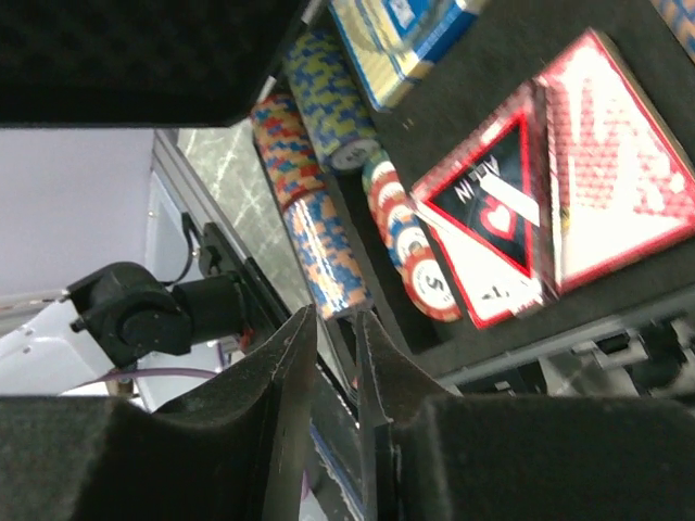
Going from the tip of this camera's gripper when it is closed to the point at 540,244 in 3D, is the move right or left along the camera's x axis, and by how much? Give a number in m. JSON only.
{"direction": "right", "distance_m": 0.068}

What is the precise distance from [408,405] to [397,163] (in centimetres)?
16.5

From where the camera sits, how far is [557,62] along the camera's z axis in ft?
0.481

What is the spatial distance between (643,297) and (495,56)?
3.90 inches

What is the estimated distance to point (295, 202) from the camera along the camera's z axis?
0.887ft

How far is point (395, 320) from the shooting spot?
0.241 m

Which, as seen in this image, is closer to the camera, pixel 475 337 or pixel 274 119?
pixel 475 337

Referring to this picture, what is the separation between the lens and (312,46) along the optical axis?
243 millimetres

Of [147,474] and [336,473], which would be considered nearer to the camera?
[147,474]

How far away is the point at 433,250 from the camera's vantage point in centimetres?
21.3

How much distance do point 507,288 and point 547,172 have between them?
0.045 m

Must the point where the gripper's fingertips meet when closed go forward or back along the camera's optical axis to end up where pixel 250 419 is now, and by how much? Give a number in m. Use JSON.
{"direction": "back", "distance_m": 0.088}

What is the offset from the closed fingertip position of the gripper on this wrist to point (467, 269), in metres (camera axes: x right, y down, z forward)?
(0.052, -0.014, 0.039)

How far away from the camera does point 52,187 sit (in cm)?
60.5

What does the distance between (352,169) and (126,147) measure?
1.591 feet

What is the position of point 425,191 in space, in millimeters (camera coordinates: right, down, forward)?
(31, -28, 189)

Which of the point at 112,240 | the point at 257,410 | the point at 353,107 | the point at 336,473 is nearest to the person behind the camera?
the point at 257,410

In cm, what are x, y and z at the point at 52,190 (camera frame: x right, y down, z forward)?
(-38.1, -9.1, 60.8)

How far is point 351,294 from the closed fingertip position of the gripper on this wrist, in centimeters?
10.3

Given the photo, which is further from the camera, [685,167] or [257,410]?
[685,167]

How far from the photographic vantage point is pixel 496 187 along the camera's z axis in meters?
0.162

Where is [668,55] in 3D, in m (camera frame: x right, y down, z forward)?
(0.091, -0.058, 0.130)

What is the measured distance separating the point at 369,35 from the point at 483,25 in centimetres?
5.3

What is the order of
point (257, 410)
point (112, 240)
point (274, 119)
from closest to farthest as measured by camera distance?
point (257, 410) → point (274, 119) → point (112, 240)

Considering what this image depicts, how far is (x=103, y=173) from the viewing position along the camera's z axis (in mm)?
633

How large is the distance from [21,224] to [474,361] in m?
0.637

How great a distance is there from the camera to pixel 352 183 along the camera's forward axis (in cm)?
26.3
